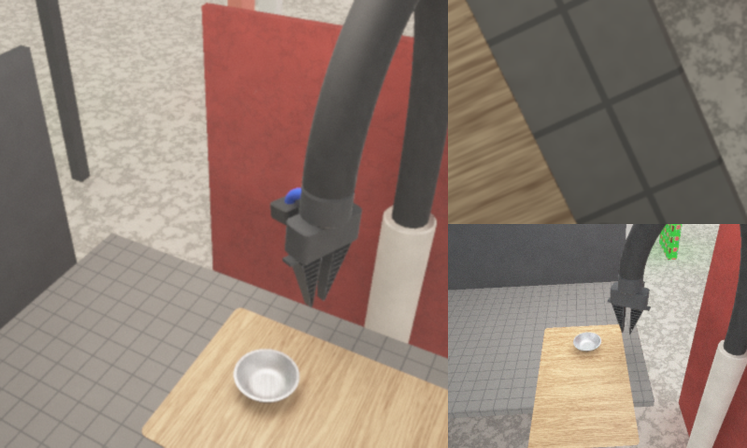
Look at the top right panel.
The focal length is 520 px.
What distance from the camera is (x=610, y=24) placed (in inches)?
6.67

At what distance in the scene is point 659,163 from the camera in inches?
7.23

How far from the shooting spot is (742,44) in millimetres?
1045

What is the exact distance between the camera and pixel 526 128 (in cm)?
17.6

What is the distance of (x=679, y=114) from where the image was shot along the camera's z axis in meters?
0.179

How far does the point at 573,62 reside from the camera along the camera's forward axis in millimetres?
172

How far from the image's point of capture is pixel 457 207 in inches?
7.17

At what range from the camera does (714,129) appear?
42.91 inches

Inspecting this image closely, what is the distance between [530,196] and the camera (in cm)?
18.3
